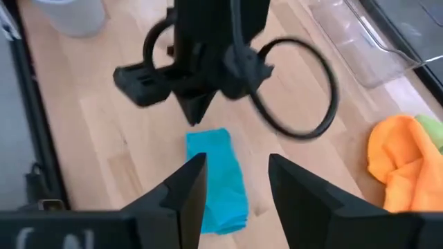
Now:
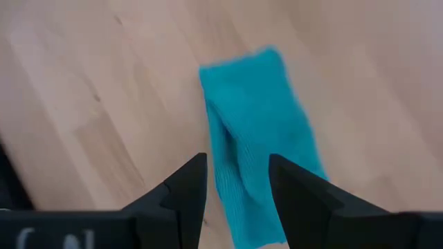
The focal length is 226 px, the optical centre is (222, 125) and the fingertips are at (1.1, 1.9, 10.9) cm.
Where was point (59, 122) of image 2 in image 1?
[100, 152]
